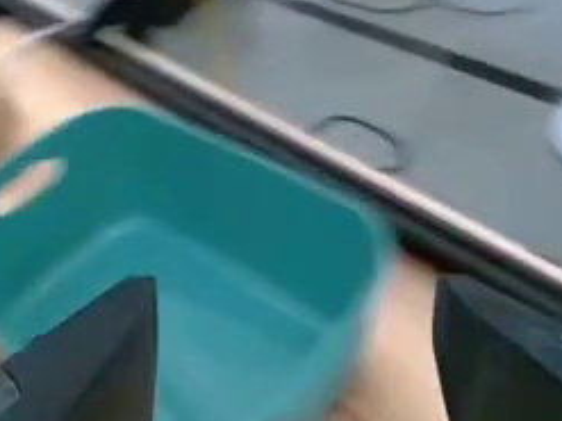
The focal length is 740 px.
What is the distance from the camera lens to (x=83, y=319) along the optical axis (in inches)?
3.43

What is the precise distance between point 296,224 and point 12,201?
0.197 meters

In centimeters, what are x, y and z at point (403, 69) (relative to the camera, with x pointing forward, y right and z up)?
(219.7, 35.6, 41.6)

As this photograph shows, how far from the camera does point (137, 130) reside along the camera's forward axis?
41.3 centimetres

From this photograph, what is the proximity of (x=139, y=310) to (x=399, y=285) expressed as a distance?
334 mm

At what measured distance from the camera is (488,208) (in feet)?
5.711

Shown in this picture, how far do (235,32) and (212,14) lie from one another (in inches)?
6.42

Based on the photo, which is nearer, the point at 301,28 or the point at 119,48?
the point at 119,48

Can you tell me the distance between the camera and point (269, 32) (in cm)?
240.8

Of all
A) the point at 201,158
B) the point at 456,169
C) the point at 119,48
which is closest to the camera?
the point at 201,158

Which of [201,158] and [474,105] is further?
[474,105]

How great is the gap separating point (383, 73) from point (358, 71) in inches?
2.91

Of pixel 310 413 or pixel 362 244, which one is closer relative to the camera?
pixel 310 413

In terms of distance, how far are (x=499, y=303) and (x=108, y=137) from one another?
1.145 feet

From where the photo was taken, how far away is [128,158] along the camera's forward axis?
426 mm

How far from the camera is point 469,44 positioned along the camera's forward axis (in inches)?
89.79

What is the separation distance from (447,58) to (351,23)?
1.160 ft

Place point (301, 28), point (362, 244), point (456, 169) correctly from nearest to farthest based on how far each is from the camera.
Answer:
point (362, 244)
point (456, 169)
point (301, 28)

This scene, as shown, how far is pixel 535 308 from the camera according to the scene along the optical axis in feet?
1.261

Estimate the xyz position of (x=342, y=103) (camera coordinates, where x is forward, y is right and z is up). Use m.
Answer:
(2.088, 0.168, 0.301)

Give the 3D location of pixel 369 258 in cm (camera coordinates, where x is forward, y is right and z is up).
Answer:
(33.5, 3.9, -2.1)

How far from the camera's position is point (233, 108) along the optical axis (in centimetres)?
51.5

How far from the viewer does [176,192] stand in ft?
1.394
